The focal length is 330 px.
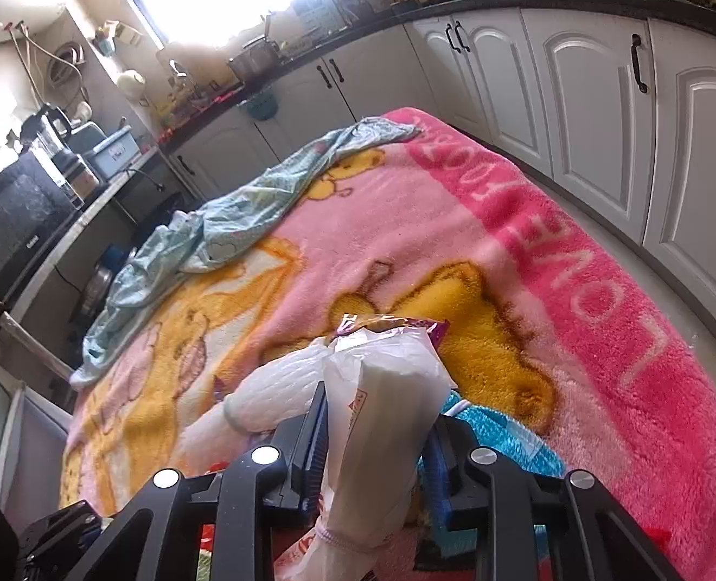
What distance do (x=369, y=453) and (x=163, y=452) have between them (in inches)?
11.46

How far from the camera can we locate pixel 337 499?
97 millimetres

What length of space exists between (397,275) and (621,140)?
0.721 m

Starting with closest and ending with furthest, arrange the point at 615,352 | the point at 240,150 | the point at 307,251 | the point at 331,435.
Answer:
the point at 331,435 < the point at 615,352 < the point at 307,251 < the point at 240,150

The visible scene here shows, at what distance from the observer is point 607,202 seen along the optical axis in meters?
0.716

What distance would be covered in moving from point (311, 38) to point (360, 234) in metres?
1.772

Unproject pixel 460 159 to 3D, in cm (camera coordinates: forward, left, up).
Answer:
(35.5, -11.7, 15.5)

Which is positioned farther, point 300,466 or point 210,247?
point 210,247

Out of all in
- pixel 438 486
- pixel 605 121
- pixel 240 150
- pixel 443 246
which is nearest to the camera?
pixel 438 486

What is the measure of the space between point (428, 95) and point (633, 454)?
5.600ft

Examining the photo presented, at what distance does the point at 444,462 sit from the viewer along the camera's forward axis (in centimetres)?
7.5

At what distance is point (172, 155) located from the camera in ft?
4.358

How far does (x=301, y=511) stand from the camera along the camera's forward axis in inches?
2.45

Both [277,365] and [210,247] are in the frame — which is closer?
[277,365]

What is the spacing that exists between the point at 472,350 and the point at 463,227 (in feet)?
0.399

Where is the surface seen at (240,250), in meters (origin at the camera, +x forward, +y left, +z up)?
(0.436, 0.162, 0.056)

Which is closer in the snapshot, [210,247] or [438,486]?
[438,486]

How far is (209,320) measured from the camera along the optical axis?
1.231 ft

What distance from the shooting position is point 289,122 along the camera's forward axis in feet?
4.540

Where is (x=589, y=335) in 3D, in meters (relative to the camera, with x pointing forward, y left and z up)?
(0.173, -0.146, -0.027)

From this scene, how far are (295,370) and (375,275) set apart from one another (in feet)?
0.489

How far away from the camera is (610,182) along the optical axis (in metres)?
0.663

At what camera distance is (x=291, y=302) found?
0.314 m
